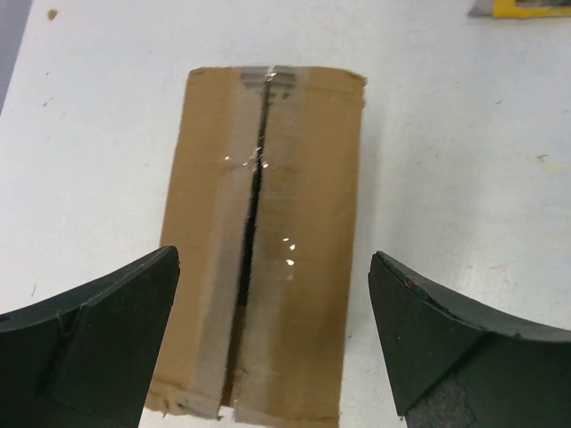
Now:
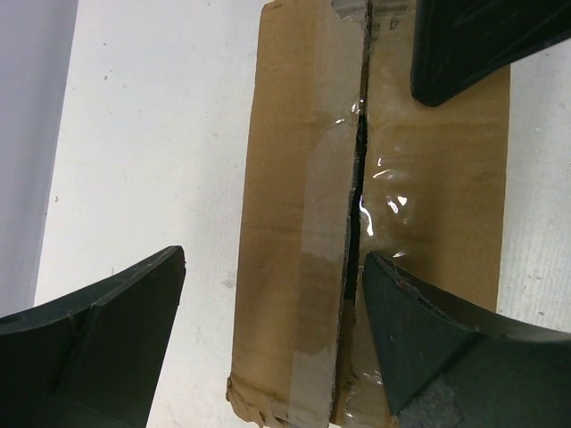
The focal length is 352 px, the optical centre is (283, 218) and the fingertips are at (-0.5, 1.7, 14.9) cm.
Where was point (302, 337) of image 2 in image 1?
[202, 334]
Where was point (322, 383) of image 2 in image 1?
[216, 372]
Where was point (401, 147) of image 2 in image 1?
[286, 186]
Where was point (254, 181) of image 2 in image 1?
[173, 208]
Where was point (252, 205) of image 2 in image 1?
[170, 228]
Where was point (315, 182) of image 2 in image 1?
[220, 210]
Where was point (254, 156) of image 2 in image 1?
[175, 187]
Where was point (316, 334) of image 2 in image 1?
[213, 331]
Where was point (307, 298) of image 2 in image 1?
[208, 302]
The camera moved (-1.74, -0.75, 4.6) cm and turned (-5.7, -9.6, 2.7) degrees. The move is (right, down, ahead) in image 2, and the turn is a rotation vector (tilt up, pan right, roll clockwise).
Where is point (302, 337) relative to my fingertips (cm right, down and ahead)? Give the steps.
Same point in image 1: (202, 334)
Lens distortion: small
Without the rotation = (202, 334) rotated by (5.7, 9.6, -2.7) degrees = (268, 296)
Parallax in y = 296 - 337 = -41 px
Pixels from centre = 296 - 218 = 78 px
Depth = (focal length * move down - pixels from centre * move ahead) / parallax = (352 * (-0.75) - 78 * 4.6) / (-41) = (-264 - 358.8) / (-41) = -622.8 / (-41) = 15.2 cm
Right of the camera = (x - centre x) * depth / focal length = (302 - 283) * 15.2 / 352 = 0.8 cm
Down from the camera = (y - centre y) * depth / focal length = (337 - 218) * 15.2 / 352 = 5.1 cm
From the fingertips = (right, down, depth) - fingertips = (0.8, 5.1, 15.2) - (-0.5, 1.7, 14.9) = (1.3, 3.4, 0.3) cm
Would closing now pinch that exact spot? no
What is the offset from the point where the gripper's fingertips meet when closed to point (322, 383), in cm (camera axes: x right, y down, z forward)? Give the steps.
Same point in image 1: (216, 372)
Lens distortion: small
Without the rotation = (216, 372) rotated by (5.7, 9.6, -2.7) degrees = (283, 331)
Parallax in y = 331 - 383 = -52 px
Pixels from centre = 331 - 218 = 113 px
Depth = (focal length * move down - pixels from centre * move ahead) / parallax = (352 * (-0.75) - 113 * 4.6) / (-52) = (-264 - 519.8) / (-52) = -783.8 / (-52) = 15.1 cm
Right of the camera = (x - centre x) * depth / focal length = (322 - 283) * 15.1 / 352 = 1.7 cm
Down from the camera = (y - centre y) * depth / focal length = (383 - 218) * 15.1 / 352 = 7.1 cm
From the fingertips = (right, down, depth) - fingertips = (1.7, 7.1, 15.1) - (-0.5, 1.7, 14.9) = (2.2, 5.4, 0.2) cm
Would closing now pinch that exact spot? no
